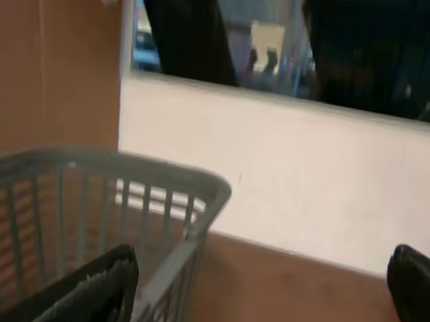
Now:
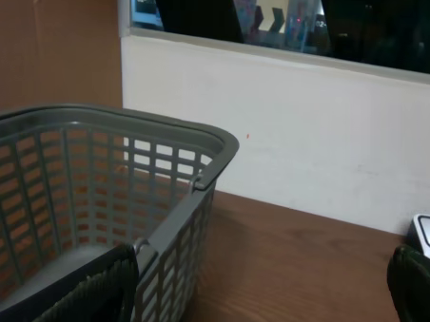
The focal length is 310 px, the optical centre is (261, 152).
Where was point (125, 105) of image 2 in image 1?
[121, 146]
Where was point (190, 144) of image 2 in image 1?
[184, 188]
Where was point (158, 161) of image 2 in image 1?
[151, 204]
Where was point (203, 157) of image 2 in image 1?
[196, 200]
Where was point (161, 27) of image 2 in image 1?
[159, 67]
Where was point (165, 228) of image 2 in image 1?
[156, 281]
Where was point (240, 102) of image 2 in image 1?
[234, 142]
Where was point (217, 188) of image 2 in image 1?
[209, 231]
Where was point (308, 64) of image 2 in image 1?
[300, 108]
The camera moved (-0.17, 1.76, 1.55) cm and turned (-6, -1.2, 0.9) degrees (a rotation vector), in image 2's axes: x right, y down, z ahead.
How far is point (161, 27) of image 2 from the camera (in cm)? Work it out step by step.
In image 1: (159, 67)
Lens distortion: small
Without the rotation = (159, 67) rotated by (6, 1.2, -0.9) degrees = (161, 33)
Shift in y = 33 − 27 = 6 px, too small to triangulate
Depth by eye ≈ 76.9 cm
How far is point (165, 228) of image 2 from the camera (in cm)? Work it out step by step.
In image 1: (156, 281)
Lens distortion: small
Without the rotation = (156, 281) rotated by (6, 1.2, -0.9) degrees = (169, 245)
Shift in y = 245 − 228 = 17 px
Pixels from centre = 245 − 152 = 93 px
Depth = (focal length × move down − pixels from centre × move ahead) / shift = (310 × 1.76 − 93 × 1.55) / 17 = (545.6 − 144.15) / 17 = 401.45 / 17 = 23.6 cm
